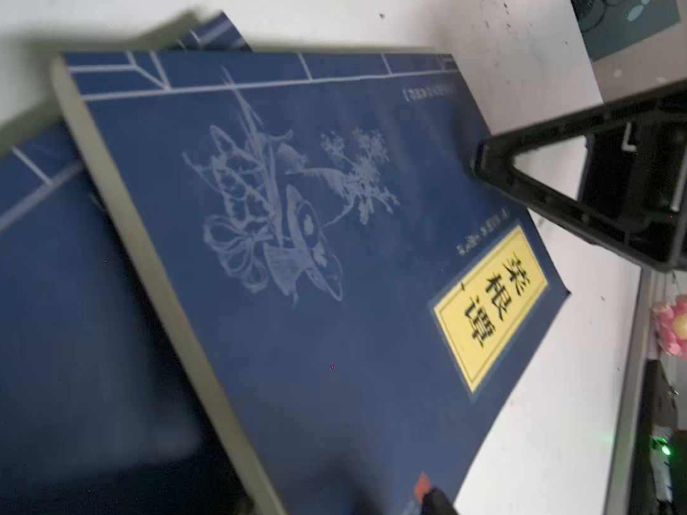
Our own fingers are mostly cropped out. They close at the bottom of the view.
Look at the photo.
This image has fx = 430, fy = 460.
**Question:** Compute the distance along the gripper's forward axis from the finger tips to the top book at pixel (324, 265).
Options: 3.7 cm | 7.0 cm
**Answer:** 3.7 cm

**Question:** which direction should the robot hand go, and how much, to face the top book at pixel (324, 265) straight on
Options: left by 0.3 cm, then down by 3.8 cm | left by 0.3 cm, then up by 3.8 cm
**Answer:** left by 0.3 cm, then up by 3.8 cm

